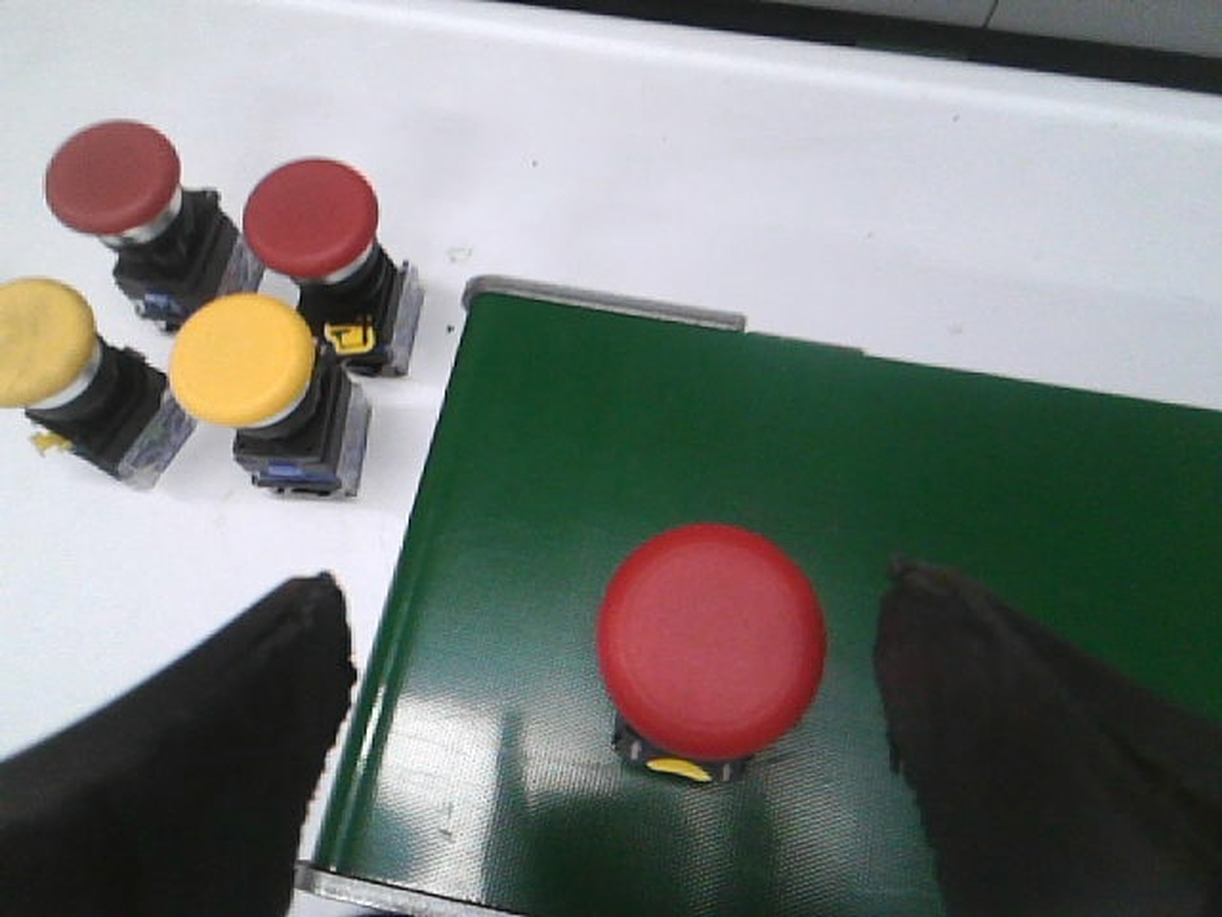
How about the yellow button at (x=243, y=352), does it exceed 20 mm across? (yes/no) yes
